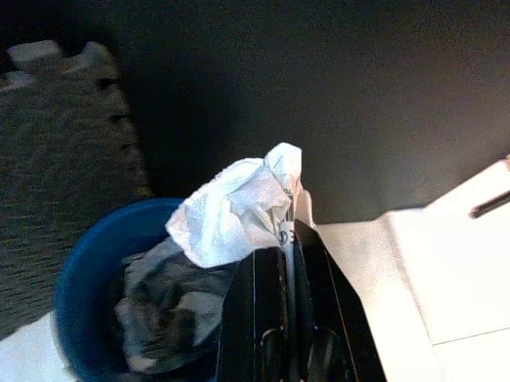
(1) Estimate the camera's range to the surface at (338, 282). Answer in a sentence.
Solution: The camera is 0.077 m from the surface at (338, 282).
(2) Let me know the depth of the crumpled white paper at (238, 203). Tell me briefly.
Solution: 0.102 m or so.
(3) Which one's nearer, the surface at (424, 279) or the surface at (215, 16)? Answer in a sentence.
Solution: It's the surface at (215, 16).
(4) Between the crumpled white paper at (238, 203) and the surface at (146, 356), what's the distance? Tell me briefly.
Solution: roughly 0.448 m
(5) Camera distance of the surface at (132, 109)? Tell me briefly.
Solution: Looks like 0.312 m.
